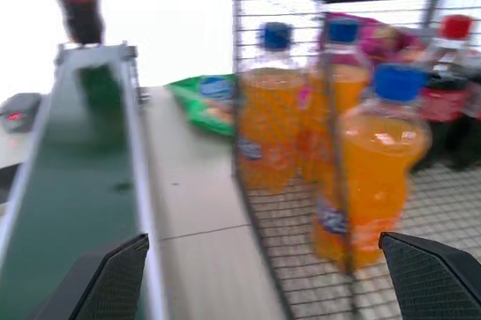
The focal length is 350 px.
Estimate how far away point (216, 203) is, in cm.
36.6
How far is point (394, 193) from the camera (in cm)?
24.2
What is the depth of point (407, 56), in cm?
38.6
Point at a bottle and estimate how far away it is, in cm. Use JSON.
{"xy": [82, 18], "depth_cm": 49.8}
